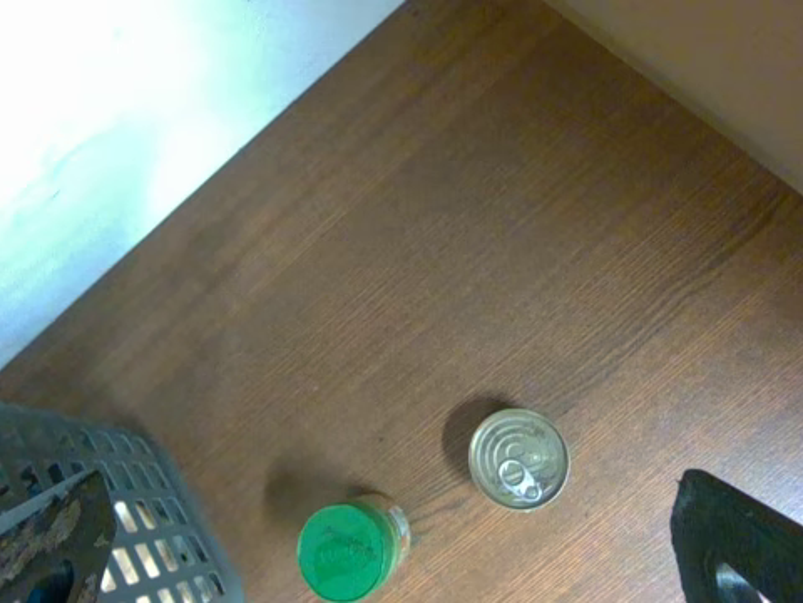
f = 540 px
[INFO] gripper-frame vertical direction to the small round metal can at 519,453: down
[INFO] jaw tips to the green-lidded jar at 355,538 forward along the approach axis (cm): 20
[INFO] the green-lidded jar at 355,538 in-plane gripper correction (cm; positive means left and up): [3, -24]
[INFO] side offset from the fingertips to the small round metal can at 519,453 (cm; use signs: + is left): -9
